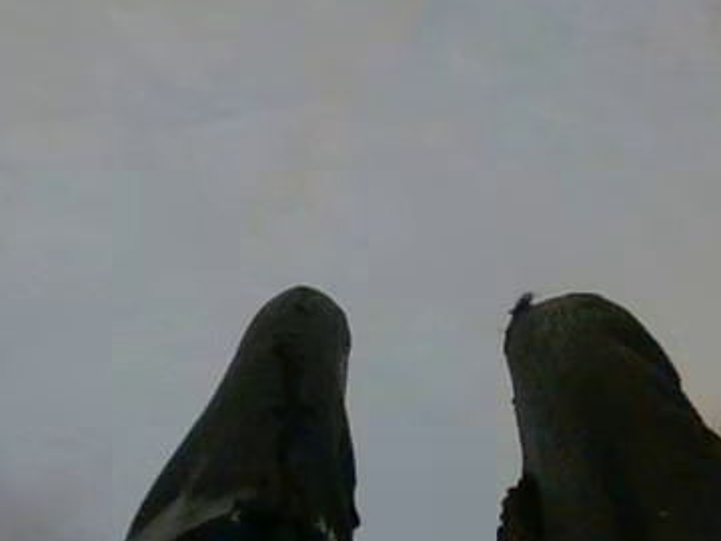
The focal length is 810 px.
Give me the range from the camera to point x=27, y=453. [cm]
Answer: Point x=27, y=453 has a depth from the camera of 28.7 cm.
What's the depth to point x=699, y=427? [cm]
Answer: Point x=699, y=427 has a depth from the camera of 7.1 cm.
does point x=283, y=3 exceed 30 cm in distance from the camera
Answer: yes
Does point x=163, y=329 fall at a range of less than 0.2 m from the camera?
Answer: no
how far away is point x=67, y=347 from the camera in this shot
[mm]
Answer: The range from the camera to point x=67, y=347 is 300 mm.
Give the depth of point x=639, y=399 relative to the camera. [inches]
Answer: Point x=639, y=399 appears at a camera distance of 2.8 in.
